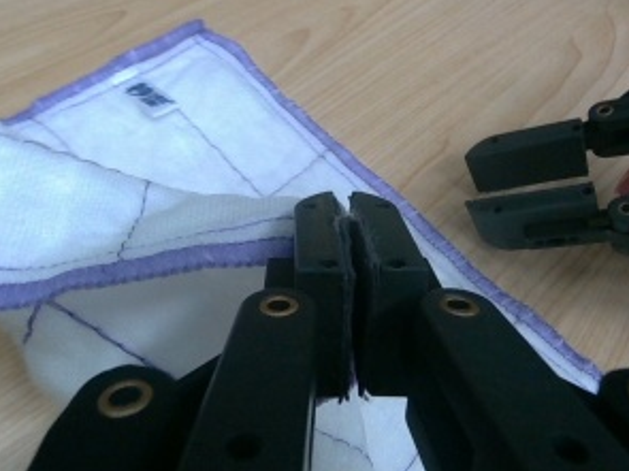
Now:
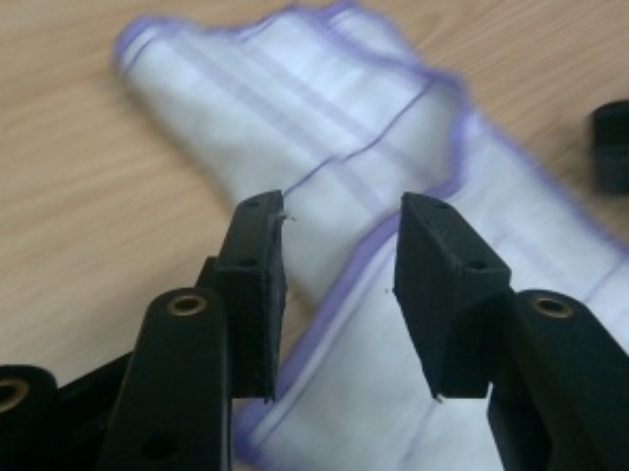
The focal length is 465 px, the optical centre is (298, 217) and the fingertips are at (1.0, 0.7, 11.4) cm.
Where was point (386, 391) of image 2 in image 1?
out of view
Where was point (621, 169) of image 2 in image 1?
[502, 224]
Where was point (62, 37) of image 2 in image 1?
out of view
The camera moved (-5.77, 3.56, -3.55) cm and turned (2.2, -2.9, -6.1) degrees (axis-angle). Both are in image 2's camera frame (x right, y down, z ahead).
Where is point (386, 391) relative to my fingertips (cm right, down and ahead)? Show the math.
In image 1: out of view, so can't triangulate
Depth ≈ 15.3 cm
Right of the camera = (x - centre x) · depth / focal length = (386 - 298) · 15.3 / 465 = 2.9 cm
Down from the camera = (y - centre y) · depth / focal length = (391 - 217) · 15.3 / 465 = 5.7 cm
Offset = (right, down, depth) - fingertips = (2.9, 5.7, 15.3) - (1.0, 0.7, 11.4) = (1.9, 5.0, 3.9) cm
If I closed now, would that point be between the fingertips? no
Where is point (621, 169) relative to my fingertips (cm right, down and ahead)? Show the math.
In image 1: (502, 224)
Lens distortion: small
With the camera's turn undone = (502, 224) rotated by (-2.2, 2.9, 6.1) degrees = (528, 266)
Disparity in y = 266 - 169 = 97 px
Pixels from centre = 266 - 217 = 49 px
Depth = (focal length · move down - pixels from centre · move ahead) / disparity = (465 · 3.56 - 49 · (-3.55)) / 97 = (1655.4 - (-173.95)) / 97 = 1829.35 / 97 = 18.9 cm
Right of the camera ≈ 13.3 cm
Down from the camera ≈ -2.0 cm
Offset = (right, down, depth) - fingertips = (13.3, -2.0, 18.9) - (1.0, 0.7, 11.4) = (12.3, -2.7, 7.5) cm
If I closed now, would that point be between the fingertips? no
